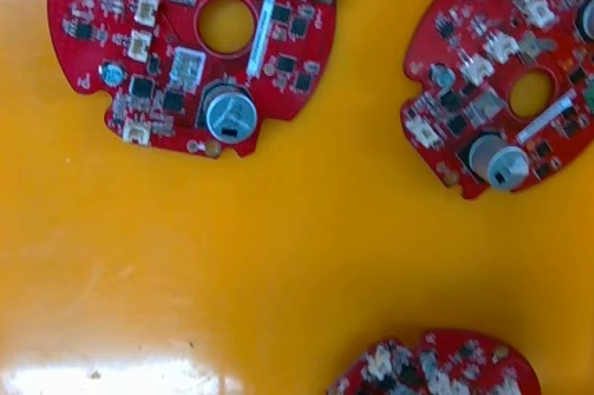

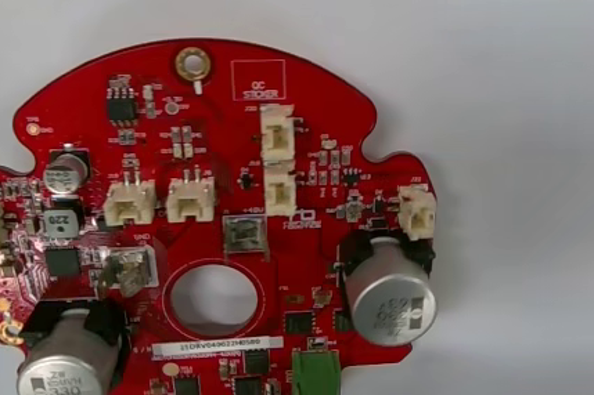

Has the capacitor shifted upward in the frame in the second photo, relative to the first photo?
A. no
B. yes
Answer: A.
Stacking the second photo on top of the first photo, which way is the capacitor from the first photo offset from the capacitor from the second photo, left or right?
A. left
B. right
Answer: B.
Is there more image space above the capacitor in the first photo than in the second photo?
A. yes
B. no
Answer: B.
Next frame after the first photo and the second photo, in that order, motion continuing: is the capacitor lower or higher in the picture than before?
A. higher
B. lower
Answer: B.
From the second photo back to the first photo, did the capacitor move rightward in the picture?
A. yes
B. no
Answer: A.
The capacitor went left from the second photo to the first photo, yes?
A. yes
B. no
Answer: B.
